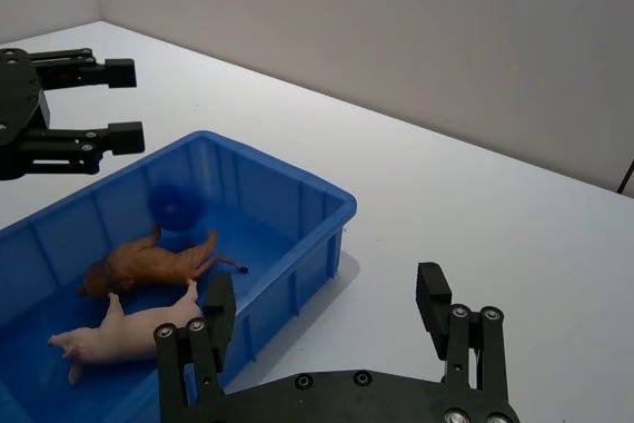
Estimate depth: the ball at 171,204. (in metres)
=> 0.37 metres
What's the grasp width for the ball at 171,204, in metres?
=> 0.05 metres
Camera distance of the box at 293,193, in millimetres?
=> 368 millimetres
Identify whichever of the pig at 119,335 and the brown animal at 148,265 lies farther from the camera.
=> The brown animal
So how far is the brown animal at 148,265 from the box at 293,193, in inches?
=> 5 inches
